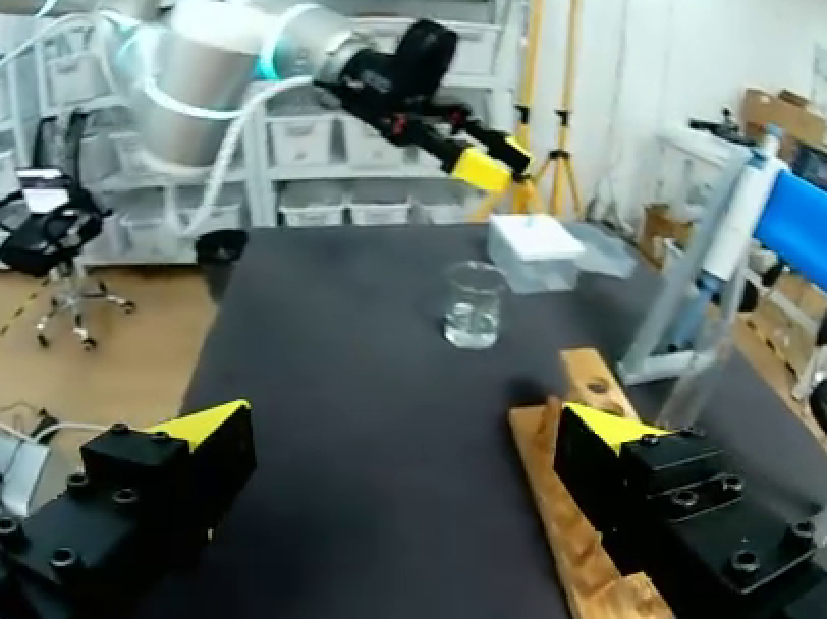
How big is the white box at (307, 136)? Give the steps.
Actual span ≈ 26.2 cm
Edge pixels: (271, 136), (331, 136)
Apparent span = 331 − 271 = 60 px
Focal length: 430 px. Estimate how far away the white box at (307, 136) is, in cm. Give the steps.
Depth = focal length × actual span ÷ apparent span = 430 × 26.2 ÷ 60 = 187.8 cm
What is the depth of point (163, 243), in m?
1.89
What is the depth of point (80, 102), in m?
1.50
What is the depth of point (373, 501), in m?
0.30
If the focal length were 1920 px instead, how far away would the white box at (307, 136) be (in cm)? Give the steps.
Depth = focal length × actual span ÷ apparent span = 1920 × 26.2 ÷ 60 = 838.4 cm
